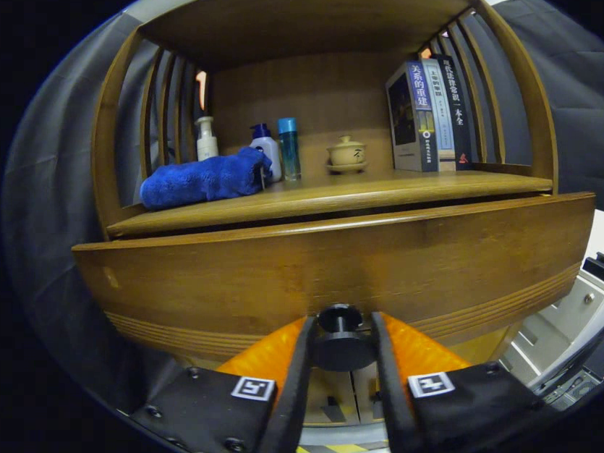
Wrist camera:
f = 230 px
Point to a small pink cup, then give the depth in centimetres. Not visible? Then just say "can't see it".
can't see it

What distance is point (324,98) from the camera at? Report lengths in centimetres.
about 47.9 centimetres

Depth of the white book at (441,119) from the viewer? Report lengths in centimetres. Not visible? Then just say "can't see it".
about 30.1 centimetres

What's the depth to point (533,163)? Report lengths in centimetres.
about 16.3 centimetres

